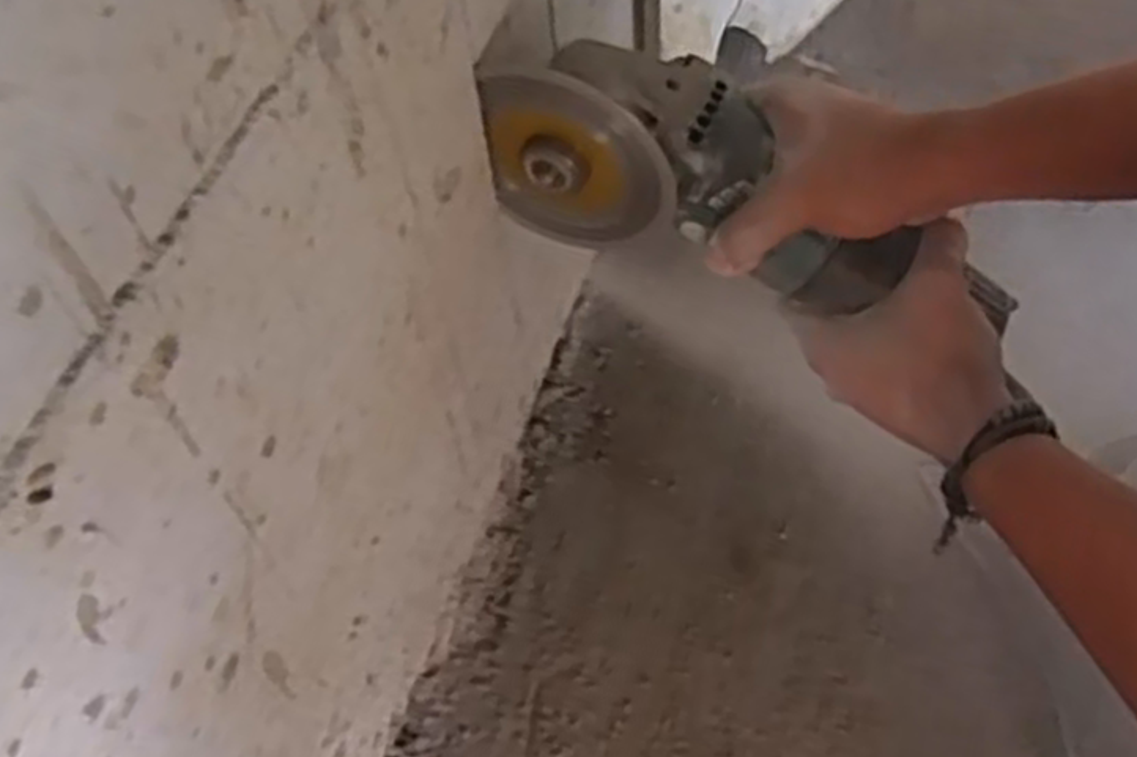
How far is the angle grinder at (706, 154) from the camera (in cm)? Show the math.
Endpoints: (479, 102), (919, 233)
Actual span ≈ 20.8 cm
Span in pixels = √((919 - 479)² + (233 - 102)²) = 459 px
Focal length ≈ 1190 px
Distance = focal length × actual span / span in pixels = 1190 × 20.8 / 459 = 53.9 cm
